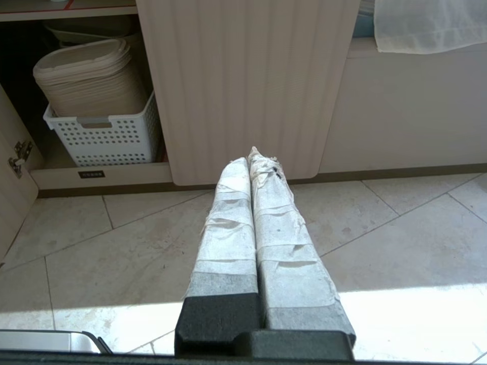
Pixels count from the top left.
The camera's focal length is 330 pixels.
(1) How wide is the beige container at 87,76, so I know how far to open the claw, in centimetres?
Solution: 22.9 centimetres
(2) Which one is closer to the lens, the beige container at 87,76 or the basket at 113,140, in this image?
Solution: The beige container
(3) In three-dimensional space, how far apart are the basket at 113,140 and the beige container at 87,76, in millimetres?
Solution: 173 millimetres
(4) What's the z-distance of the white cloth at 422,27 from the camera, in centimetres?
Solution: 66.6 centimetres
